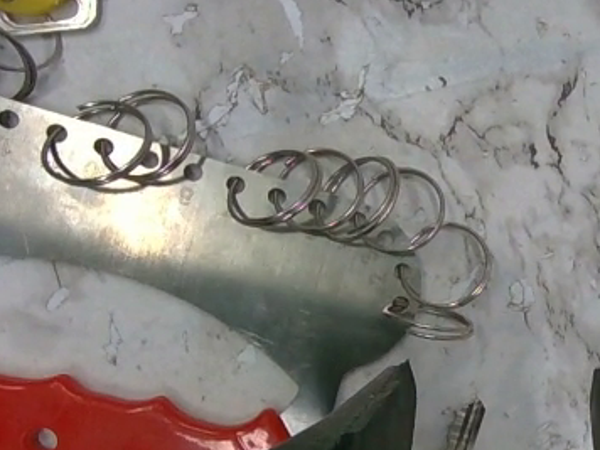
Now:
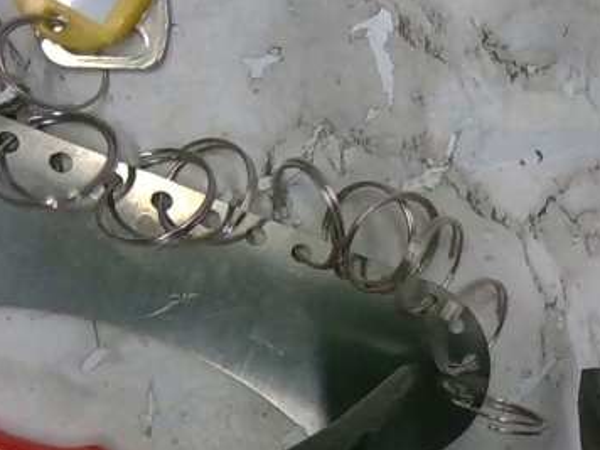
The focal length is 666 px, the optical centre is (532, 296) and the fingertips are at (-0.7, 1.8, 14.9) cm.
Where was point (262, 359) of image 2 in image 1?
[211, 287]
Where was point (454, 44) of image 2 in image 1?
out of view
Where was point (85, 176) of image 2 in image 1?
[31, 130]
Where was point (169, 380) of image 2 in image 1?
[128, 311]
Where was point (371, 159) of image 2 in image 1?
[290, 97]
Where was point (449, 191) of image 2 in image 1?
[364, 120]
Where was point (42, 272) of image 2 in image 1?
out of view
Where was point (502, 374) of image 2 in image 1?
[433, 282]
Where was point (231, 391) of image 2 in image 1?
[186, 317]
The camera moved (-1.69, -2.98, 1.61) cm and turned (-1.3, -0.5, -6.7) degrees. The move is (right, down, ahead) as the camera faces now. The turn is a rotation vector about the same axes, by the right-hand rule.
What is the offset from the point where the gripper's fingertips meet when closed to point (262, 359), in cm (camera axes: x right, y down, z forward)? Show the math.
Same point in image 1: (211, 287)
Lens distortion: small
Without the rotation = (211, 287) rotated by (1.3, 0.5, 6.7) degrees = (222, 235)
Shift in y = 235 − 359 = -124 px
Pixels from centre = 235 − 296 = -61 px
Depth = (focal length × move down − pixels from centre × move ahead) ÷ shift = (666 × (-2.98) − (-61) × 1.61) ÷ (-124) = (-1984.68 − (-98.21)) ÷ (-124) = -1886.47 ÷ (-124) = 15.2 cm
Right of the camera = (x − centre x) × depth ÷ focal length = (262 − 532) × 15.2 ÷ 666 = -6.2 cm
Down from the camera = (y − centre y) × depth ÷ focal length = (359 − 296) × 15.2 ÷ 666 = 1.4 cm
Offset = (right, down, depth) − fingertips = (-6.2, 1.4, 15.2) − (-0.7, 1.8, 14.9) = (-5.5, -0.4, 0.3) cm
If I closed now, would that point be between the fingertips? no
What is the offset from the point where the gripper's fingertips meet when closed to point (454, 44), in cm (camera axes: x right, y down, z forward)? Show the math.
Same point in image 1: out of view, so can't triangulate
Depth ≈ 15.1 cm
Right of the camera = (x − centre x) × depth ÷ focal length = (454 − 532) × 15.1 ÷ 666 = -1.8 cm
Down from the camera = (y − centre y) × depth ÷ focal length = (44 − 296) × 15.1 ÷ 666 = -5.7 cm
Offset = (right, down, depth) − fingertips = (-1.8, -5.7, 15.1) − (-0.7, 1.8, 14.9) = (-1.1, -7.5, 0.2) cm
If I closed now, would that point be between the fingertips? no
